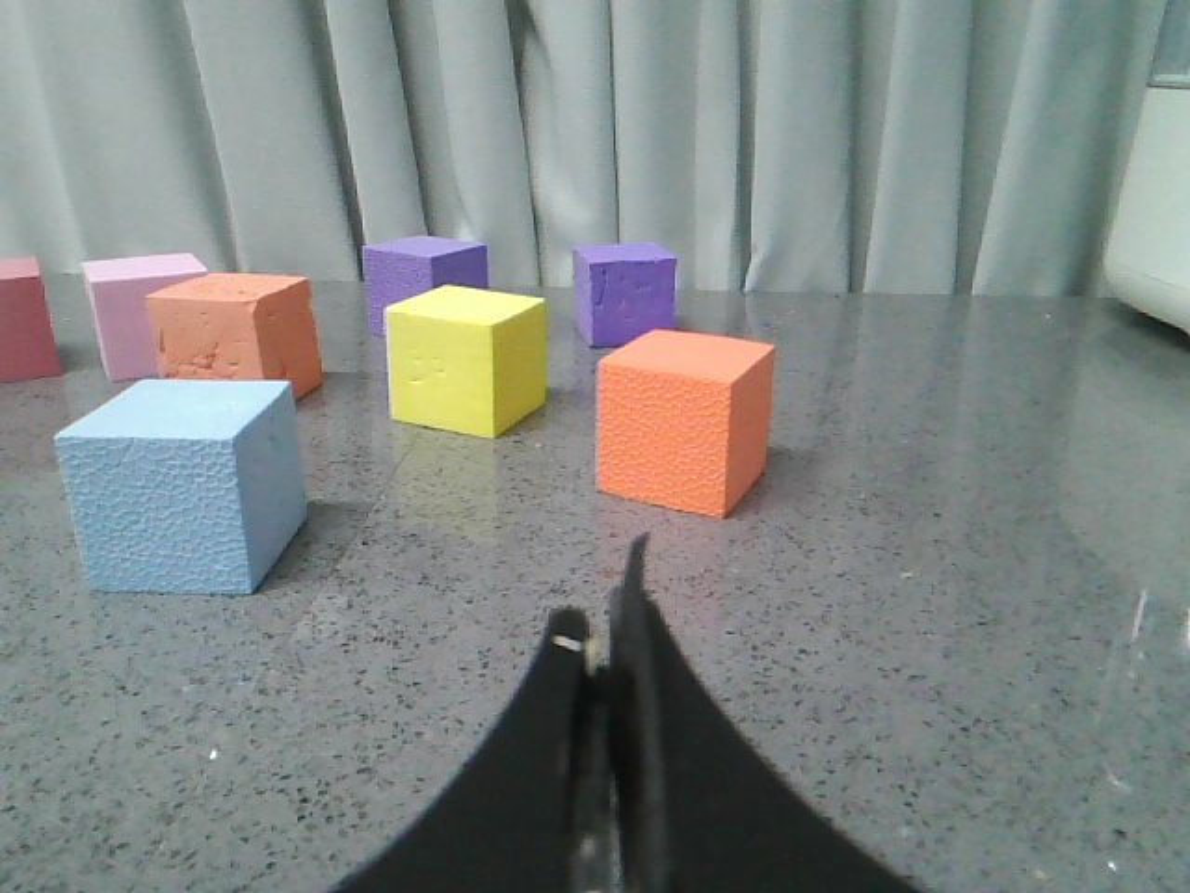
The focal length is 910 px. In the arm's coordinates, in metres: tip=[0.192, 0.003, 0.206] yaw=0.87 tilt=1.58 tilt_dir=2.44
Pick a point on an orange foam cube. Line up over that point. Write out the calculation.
Orange foam cube: pixel (683, 395)
Spot straight below the gripper: below the image
Gap right in the image ≈ 0.032 m
Gap up in the image ≈ 0.249 m
Image right, in the arm's axes = (cos(yaw), sin(yaw)) = (cos(0.87), sin(0.87)) = (0.645, 0.764)
Image up, in the arm's axes = (-sin(yaw), cos(yaw)) = (-0.764, 0.645)
Move = gap right × image right + gap up × image up = 0.032 × (0.645, 0.764) + 0.249 × (-0.764, 0.645) = (-0.170, 0.185) m
Target = tip + move = (0.192, 0.003) + (-0.170, 0.185) = (0.022, 0.188) m
Distance to move = √((-0.170)² + 0.185²) = 0.251 m
Lined up before the move (within 0.02 m)? 0.251 ≥ 0.02, so no
